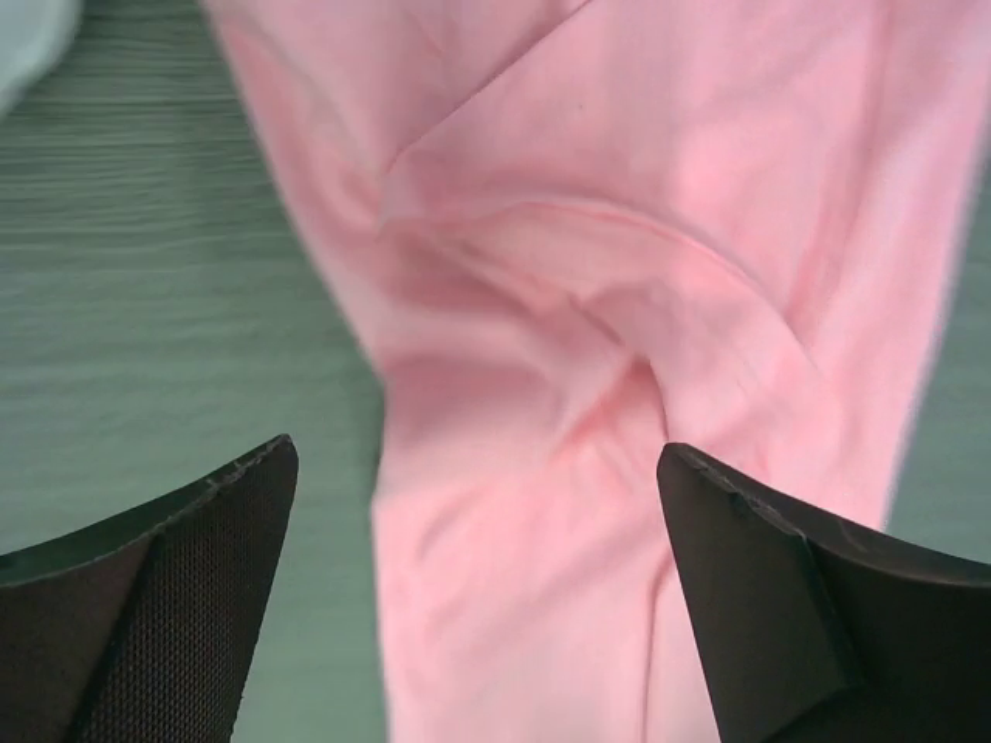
Operator: aligned with the pink t-shirt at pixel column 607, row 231 within 2 cm? (Y/N)
Robot: N
Operator: Along the tool's pointing axis, how far past the tip is the pink t-shirt?
Robot: About 8.9 cm.
